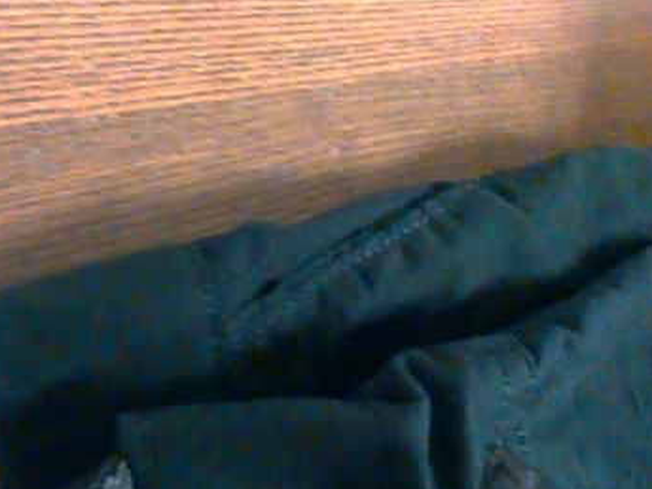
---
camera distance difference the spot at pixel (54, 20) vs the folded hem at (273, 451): 0.037 meters
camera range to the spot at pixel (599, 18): 0.265 meters
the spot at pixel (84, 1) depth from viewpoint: 0.144 meters
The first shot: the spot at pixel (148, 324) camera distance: 0.108 meters
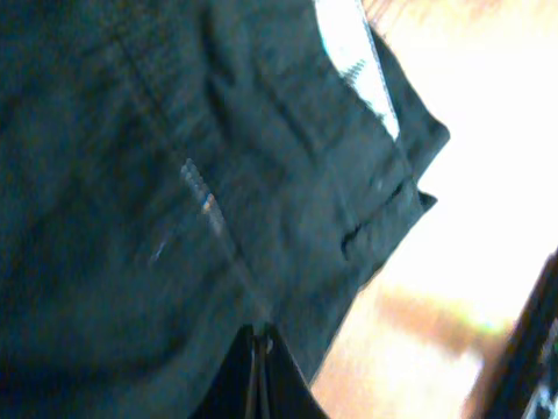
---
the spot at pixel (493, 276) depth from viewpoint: 0.330 meters
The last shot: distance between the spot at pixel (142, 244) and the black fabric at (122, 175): 0.030 meters
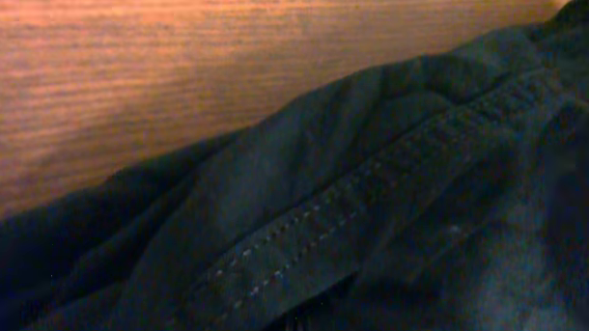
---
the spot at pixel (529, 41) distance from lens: 0.164 meters
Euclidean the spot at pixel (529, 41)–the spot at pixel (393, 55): 0.090 meters
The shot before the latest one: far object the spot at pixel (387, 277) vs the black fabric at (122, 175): the spot at pixel (387, 277)
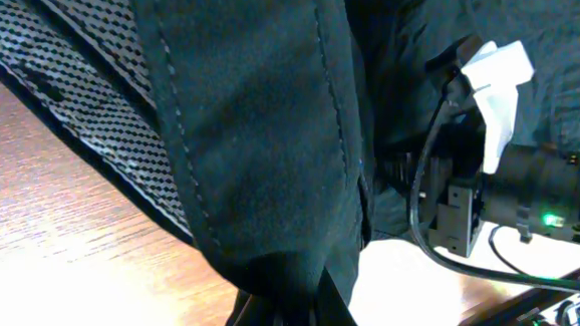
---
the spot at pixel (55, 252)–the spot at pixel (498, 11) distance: 0.408 meters
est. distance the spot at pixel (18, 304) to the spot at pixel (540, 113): 0.499 meters
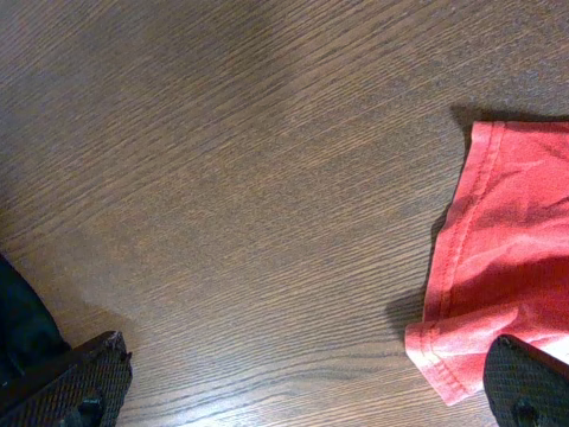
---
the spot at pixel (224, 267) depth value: 0.257 meters
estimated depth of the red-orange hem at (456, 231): 0.204 meters
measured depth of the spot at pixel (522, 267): 0.199 meters
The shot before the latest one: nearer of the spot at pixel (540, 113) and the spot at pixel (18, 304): the spot at pixel (18, 304)
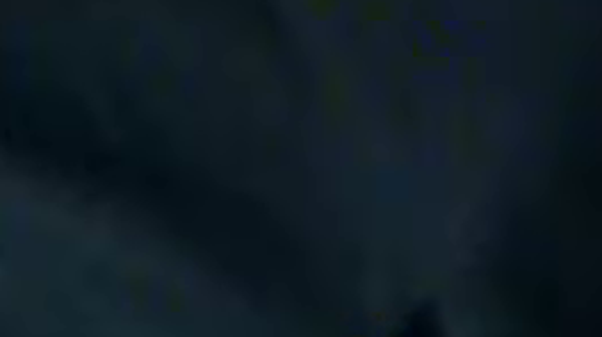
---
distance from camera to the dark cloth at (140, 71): 0.090 meters
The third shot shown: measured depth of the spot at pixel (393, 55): 0.135 meters
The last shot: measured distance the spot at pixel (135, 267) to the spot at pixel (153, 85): 0.027 meters
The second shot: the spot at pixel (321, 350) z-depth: 0.222 meters
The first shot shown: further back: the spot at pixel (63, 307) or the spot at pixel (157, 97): the spot at pixel (157, 97)
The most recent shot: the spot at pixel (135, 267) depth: 0.104 meters
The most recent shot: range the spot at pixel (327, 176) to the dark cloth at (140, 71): 0.025 meters
